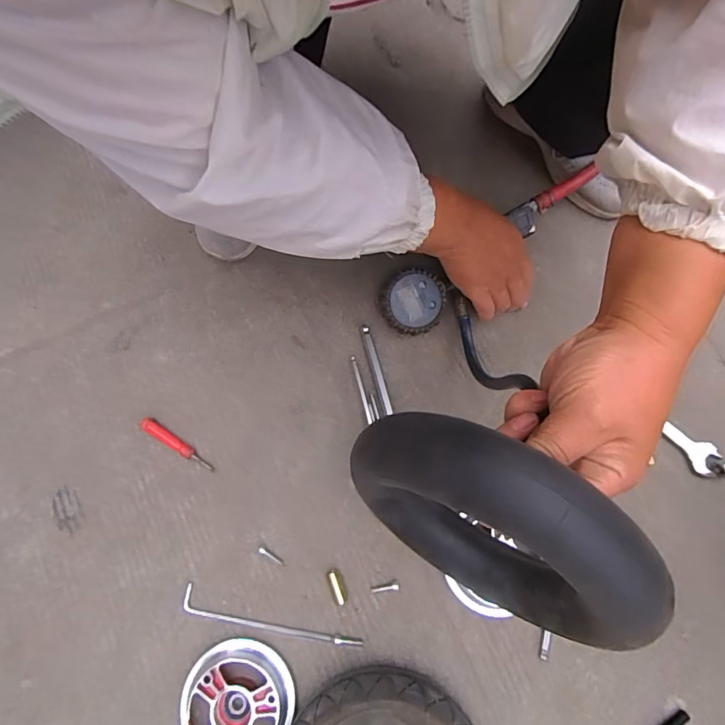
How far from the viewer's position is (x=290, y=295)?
0.536 meters

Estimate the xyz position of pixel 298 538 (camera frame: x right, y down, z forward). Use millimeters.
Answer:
(-66, 180, 467)

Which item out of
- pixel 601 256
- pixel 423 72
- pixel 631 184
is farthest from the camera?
pixel 423 72

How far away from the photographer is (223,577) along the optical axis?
1.510ft

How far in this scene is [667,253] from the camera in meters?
0.236

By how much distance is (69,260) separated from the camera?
55.6 centimetres

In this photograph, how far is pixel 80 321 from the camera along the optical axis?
0.532 metres

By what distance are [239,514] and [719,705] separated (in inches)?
19.37

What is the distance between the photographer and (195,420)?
0.498 metres

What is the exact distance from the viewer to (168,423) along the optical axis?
0.494 metres

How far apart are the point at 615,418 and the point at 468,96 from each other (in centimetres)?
54.7

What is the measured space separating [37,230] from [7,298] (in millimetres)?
94

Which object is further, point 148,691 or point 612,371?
point 148,691

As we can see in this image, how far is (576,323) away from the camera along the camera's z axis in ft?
1.712

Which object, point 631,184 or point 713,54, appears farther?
point 631,184

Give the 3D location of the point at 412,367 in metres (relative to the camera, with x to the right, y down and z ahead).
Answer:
(0.057, 0.005, 0.512)

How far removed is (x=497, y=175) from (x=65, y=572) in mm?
686

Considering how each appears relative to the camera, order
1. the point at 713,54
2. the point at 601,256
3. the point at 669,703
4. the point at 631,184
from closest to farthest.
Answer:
the point at 713,54
the point at 631,184
the point at 669,703
the point at 601,256

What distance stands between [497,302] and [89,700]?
1.815 ft

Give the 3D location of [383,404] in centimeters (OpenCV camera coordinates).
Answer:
(2.3, 4.6, 49.5)

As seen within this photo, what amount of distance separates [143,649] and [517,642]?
363mm

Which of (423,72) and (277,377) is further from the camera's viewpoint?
(423,72)

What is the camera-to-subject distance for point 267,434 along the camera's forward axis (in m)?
0.496
